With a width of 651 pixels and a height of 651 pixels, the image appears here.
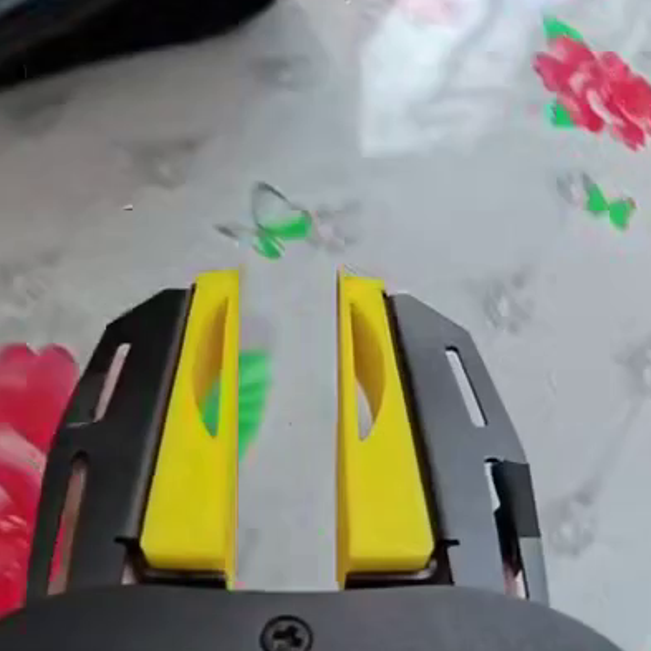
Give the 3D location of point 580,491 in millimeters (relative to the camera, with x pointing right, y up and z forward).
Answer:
(171, -113, 281)

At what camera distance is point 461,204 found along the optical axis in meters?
0.34

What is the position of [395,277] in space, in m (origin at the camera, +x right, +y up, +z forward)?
(0.047, 0.032, 0.314)

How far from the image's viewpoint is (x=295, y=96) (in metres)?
0.35

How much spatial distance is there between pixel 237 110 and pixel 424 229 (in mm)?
175

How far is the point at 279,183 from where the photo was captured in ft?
1.07

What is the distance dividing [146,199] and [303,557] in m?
0.26

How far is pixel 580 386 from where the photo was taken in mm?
303

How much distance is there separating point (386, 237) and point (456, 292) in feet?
0.20

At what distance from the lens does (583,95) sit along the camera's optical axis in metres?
0.39

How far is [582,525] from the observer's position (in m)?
0.27

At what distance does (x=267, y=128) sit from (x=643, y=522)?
40.6cm

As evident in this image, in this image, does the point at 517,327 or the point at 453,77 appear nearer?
the point at 517,327

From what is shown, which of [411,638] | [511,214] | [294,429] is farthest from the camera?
[511,214]

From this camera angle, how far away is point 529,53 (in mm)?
404

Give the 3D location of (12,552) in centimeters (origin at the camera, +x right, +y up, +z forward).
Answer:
(-18.6, -14.4, 22.8)

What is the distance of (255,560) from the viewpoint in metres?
0.25

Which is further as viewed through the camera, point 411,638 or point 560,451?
point 560,451

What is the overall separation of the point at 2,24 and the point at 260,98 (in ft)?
0.70

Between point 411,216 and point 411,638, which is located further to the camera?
point 411,216

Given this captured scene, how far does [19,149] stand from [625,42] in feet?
2.17

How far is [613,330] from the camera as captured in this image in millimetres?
318

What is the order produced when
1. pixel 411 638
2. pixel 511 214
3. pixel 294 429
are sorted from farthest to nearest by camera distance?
pixel 511 214
pixel 294 429
pixel 411 638
